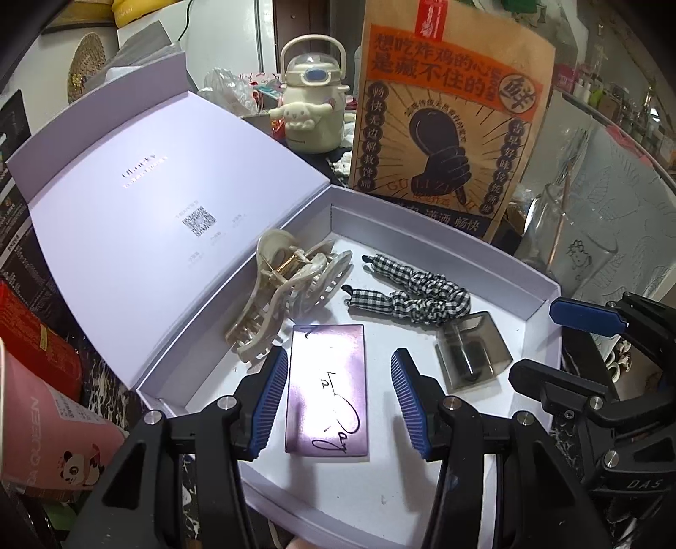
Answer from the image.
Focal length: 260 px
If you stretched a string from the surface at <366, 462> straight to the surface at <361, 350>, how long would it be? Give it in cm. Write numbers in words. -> eight centimetres
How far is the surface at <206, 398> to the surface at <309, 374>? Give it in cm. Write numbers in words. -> eight centimetres
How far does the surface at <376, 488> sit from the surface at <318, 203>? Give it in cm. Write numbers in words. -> twenty-two centimetres
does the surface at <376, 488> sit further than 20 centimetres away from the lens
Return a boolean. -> false
